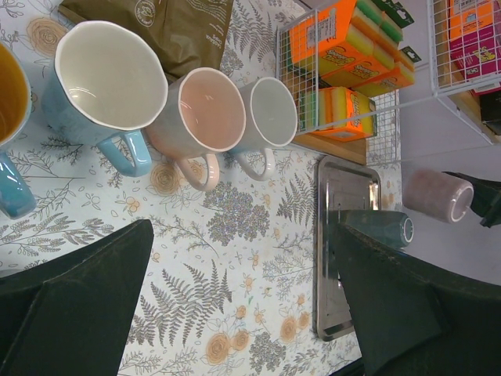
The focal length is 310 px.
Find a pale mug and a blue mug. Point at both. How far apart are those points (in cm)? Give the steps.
Pale mug: at (200, 123), depth ≈ 39.4 cm
Blue mug: at (106, 90), depth ≈ 29.5 cm
Offset across the image ≈ 7.8 cm
Depth offset = 39.4 − 29.5 = 9.9 cm
Distance = √(offset across the image² + depth offset²) = √(7.8² + 9.9²) = 12.6 cm
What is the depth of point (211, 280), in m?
0.410
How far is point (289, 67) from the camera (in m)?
0.524
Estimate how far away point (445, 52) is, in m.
0.341
